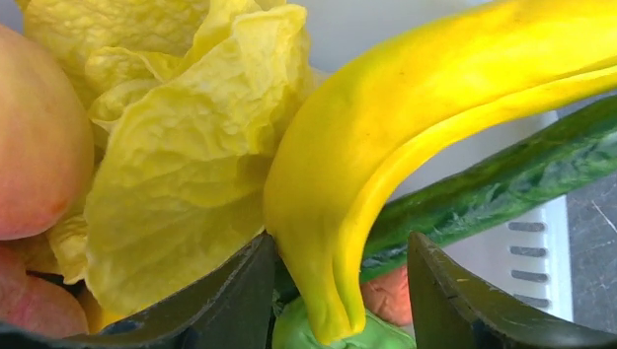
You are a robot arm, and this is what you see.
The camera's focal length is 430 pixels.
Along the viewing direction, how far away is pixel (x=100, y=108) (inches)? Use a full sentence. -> From the viewpoint of this photo, pixel (x=100, y=108) is 6.4 inches away.
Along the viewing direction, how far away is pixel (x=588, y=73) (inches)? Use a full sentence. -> From the viewpoint of this photo, pixel (x=588, y=73) is 4.9 inches away.
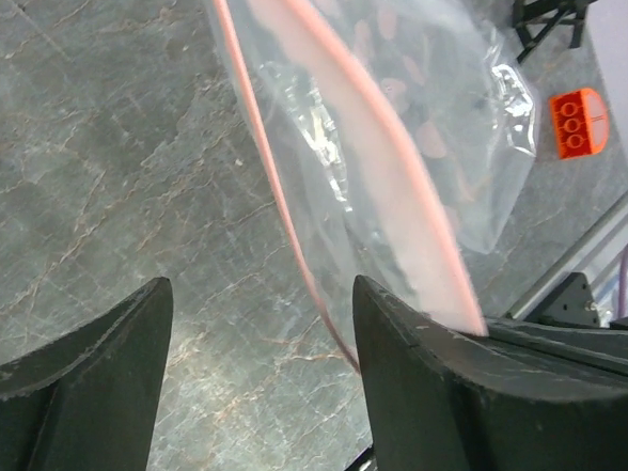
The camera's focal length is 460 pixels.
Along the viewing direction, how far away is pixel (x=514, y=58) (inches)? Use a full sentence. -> From the viewpoint of this photo, pixel (x=514, y=58) is 17.9 inches away.
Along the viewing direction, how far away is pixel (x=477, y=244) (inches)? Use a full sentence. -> From the viewpoint of this photo, pixel (x=477, y=244) is 16.4 inches away.
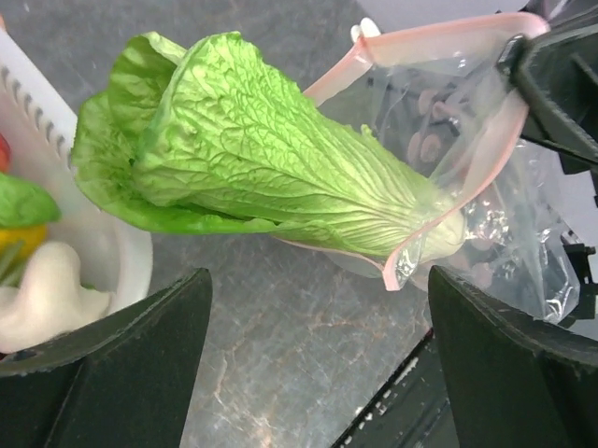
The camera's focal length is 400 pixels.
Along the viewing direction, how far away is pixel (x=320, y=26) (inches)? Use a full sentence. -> From the viewpoint of this photo, pixel (x=320, y=26) is 26.8 inches away.
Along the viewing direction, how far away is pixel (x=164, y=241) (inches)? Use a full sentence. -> From the viewpoint of this photo, pixel (x=164, y=241) is 16.2 inches away.
